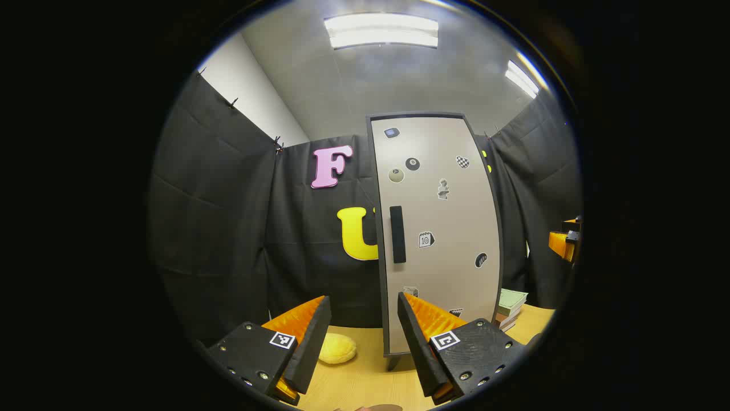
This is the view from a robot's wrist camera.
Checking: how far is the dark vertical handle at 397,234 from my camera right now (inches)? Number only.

18.4

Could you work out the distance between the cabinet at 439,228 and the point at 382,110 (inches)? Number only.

114.2

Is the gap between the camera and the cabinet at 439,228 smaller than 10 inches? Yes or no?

no

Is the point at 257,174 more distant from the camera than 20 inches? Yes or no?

yes

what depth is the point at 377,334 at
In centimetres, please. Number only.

72.9

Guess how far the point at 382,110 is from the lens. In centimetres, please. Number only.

264.3

